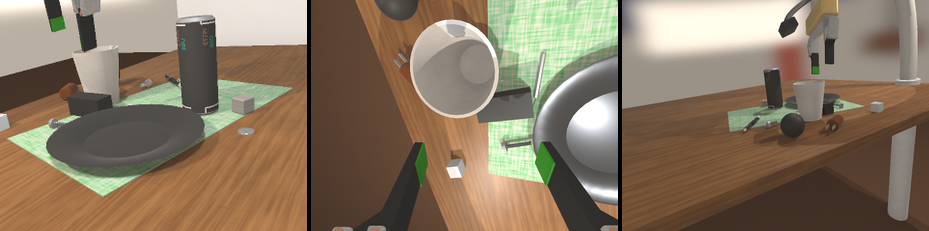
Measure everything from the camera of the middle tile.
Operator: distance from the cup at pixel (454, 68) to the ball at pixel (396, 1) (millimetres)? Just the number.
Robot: 96
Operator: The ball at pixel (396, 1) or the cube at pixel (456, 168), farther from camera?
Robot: cube
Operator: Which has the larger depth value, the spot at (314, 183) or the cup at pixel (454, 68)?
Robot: spot at (314, 183)
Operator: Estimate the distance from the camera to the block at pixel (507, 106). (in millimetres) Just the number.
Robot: 194
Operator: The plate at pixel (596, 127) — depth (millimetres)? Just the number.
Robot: 195
